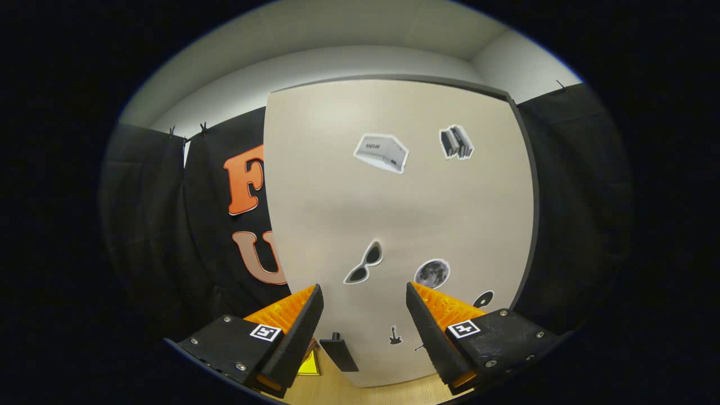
Quick one: depth of the spot at (x=214, y=262)? Give it in centimeters. A rough figure will do. 55
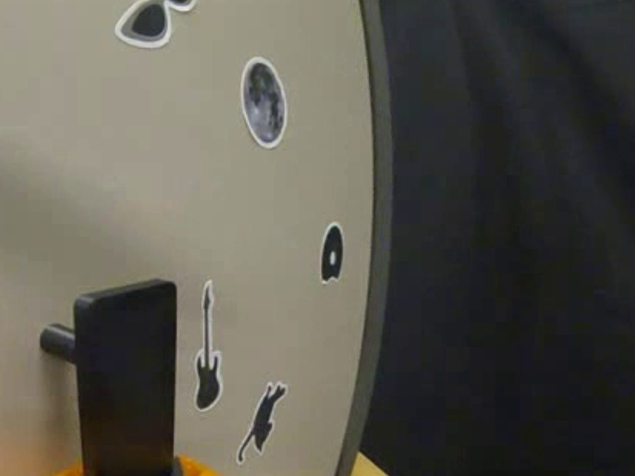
Quick one: depth of the spot at (x=529, y=105)? Give it in centimeters. A rough figure will do. 103
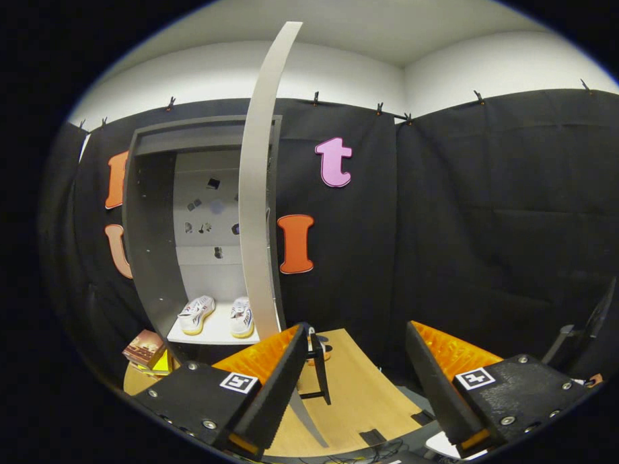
Quick one: depth of the spot at (x=423, y=116)? Give it in centimeters. A rough figure will do. 88
